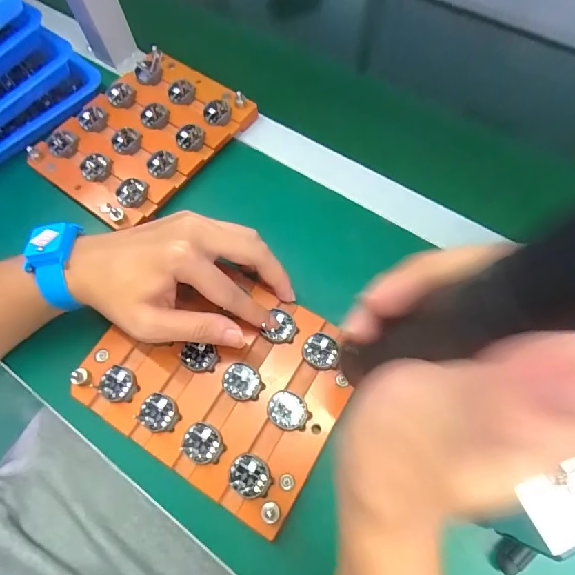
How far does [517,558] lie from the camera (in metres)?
0.25

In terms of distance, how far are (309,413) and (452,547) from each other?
5.99 inches

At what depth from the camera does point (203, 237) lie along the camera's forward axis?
0.27 meters

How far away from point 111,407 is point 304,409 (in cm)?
14.4

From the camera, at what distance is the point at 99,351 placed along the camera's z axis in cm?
30.7

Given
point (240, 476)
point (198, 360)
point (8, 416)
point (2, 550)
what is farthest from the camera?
point (8, 416)

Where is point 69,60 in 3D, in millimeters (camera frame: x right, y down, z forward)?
(-235, -245, 424)

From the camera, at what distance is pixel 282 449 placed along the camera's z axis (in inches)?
10.76

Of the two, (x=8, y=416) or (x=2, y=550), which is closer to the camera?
(x=2, y=550)

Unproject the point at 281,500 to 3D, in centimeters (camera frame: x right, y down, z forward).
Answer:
(-0.4, 14.1, 26.1)

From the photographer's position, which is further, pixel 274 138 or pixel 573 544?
pixel 274 138

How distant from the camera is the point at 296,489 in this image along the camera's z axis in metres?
0.26

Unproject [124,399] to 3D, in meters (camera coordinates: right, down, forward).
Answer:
(-0.121, 0.083, 0.292)

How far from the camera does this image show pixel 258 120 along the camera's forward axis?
0.42 metres

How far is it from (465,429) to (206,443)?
225 millimetres

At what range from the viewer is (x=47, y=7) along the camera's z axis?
0.53 metres

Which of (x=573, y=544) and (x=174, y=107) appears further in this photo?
(x=174, y=107)

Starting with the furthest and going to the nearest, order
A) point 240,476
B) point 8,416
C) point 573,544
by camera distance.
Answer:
point 8,416, point 240,476, point 573,544

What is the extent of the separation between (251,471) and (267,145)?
31.7 cm

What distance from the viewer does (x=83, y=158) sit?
1.258 feet

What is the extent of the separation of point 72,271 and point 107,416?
0.362ft

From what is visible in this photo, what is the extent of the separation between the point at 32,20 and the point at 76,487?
44.2cm

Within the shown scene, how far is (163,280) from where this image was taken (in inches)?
9.87
